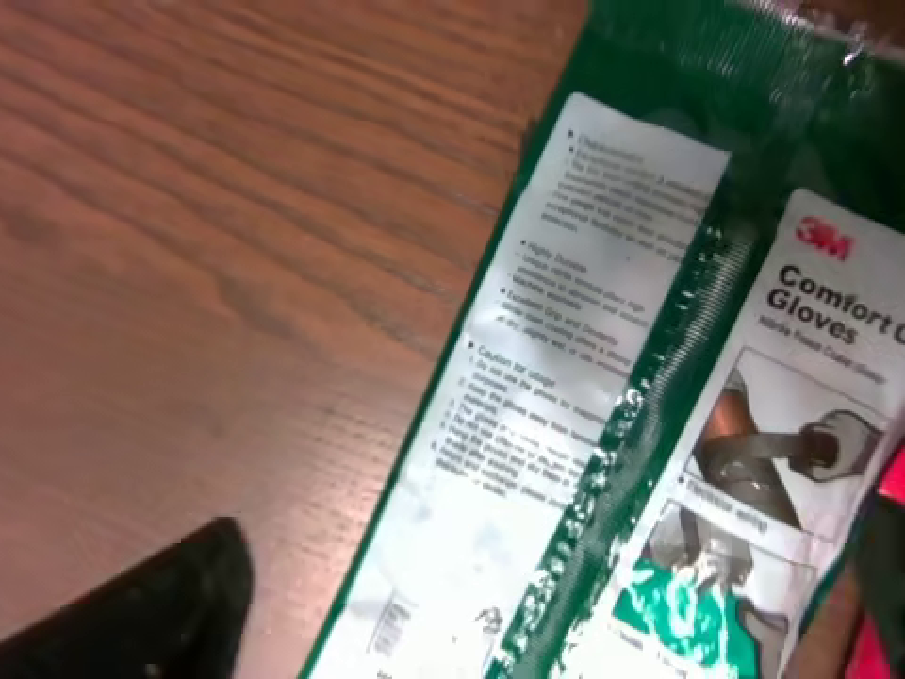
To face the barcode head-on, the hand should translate 4 centimeters left and 8 centimeters down.
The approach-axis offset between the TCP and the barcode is 6 centimeters.
